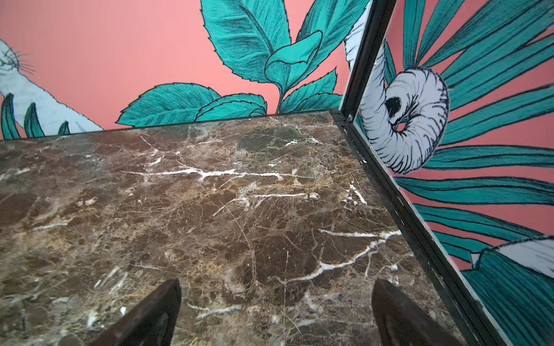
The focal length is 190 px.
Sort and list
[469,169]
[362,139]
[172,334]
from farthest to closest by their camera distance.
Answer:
[362,139], [469,169], [172,334]

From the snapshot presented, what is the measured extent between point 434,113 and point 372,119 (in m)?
0.147

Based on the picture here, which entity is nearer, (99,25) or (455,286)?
(455,286)

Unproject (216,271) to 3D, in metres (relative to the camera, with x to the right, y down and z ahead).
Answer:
(-0.073, 0.106, 0.240)

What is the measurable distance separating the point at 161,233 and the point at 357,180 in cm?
31.2

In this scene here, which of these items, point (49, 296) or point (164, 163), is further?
point (164, 163)

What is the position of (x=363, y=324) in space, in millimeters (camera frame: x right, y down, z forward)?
(95, 146, 209)

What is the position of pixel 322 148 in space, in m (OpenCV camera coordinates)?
(0.091, -0.056, 0.378)

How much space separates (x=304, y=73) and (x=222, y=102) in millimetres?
195

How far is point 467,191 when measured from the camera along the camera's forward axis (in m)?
0.262

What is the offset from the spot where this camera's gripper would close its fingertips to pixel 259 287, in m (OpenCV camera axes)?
(-0.018, 0.069, 0.135)

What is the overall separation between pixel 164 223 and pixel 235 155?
0.511ft

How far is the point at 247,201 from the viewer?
11.97 inches

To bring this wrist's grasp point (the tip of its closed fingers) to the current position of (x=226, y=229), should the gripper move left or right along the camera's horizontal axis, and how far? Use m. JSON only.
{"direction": "left", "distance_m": 0.068}

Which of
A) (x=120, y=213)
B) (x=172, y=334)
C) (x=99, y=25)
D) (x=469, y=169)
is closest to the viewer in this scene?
(x=172, y=334)

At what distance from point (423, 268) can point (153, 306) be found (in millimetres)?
297

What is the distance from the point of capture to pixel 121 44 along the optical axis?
0.342 metres

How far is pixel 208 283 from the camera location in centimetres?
23.2

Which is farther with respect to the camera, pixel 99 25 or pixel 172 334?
pixel 99 25

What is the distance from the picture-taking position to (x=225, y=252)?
0.254 m

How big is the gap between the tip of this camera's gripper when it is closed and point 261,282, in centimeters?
15.4

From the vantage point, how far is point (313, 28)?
1.231 ft

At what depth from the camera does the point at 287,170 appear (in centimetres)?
34.4

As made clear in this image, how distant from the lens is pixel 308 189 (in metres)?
0.319

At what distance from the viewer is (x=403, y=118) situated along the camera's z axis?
0.353m

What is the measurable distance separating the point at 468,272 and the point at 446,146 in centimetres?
16.8

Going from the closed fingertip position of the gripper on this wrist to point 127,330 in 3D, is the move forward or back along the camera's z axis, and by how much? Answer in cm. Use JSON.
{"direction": "back", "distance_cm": 3.2}
